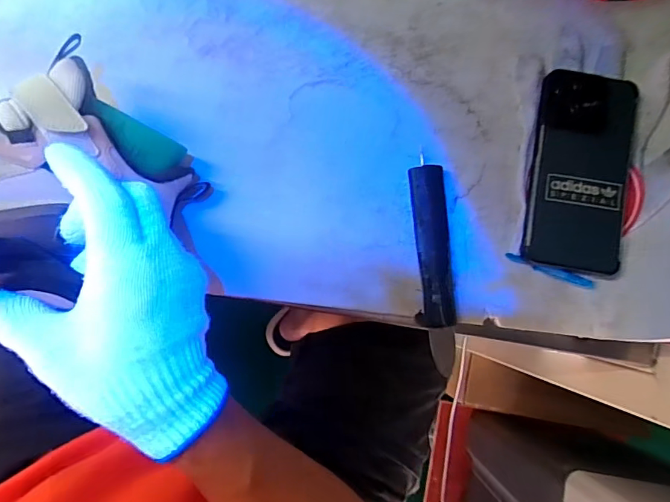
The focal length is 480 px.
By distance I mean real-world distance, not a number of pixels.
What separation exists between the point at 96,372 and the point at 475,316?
0.938ft

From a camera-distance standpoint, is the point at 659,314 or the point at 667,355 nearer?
the point at 659,314

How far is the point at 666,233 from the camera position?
37.2 centimetres

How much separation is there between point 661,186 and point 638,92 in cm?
8.3

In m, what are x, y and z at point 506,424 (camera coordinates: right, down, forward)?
(0.334, 0.339, 0.929)

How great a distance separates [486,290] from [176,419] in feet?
0.857

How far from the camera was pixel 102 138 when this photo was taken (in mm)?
305

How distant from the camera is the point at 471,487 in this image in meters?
0.983

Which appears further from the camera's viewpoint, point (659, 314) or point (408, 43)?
point (408, 43)

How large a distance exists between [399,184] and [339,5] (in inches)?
6.18

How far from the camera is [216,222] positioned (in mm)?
375

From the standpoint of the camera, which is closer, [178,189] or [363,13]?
[178,189]

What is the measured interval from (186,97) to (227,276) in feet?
0.482

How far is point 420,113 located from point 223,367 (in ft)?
2.661

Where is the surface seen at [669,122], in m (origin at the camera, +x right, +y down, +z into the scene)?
(0.278, -0.107, 0.395)

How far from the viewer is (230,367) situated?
3.428 ft

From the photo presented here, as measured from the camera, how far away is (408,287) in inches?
15.66

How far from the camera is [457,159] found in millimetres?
400

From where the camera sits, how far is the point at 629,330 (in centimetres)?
38.2

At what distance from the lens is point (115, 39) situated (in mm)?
373

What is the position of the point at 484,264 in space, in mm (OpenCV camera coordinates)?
(126, 11, 400)
